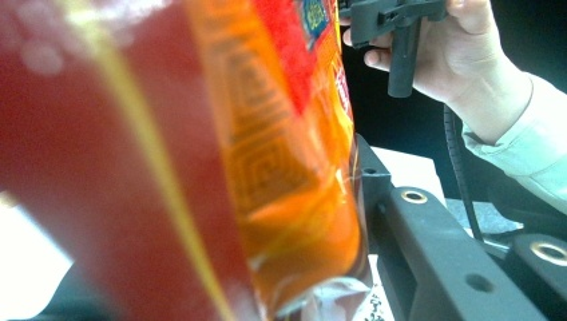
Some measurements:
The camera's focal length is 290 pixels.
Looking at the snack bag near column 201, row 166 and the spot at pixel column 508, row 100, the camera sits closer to the snack bag near column 201, row 166.
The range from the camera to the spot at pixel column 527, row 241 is 6.1cm.
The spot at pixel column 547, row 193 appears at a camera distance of 31.8cm.
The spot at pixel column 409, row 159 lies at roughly 50.3cm from the camera.
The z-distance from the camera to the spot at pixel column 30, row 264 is 27.9cm.
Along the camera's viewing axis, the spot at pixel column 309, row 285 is 6.5cm out.
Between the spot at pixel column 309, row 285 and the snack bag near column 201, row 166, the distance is 3.8cm.
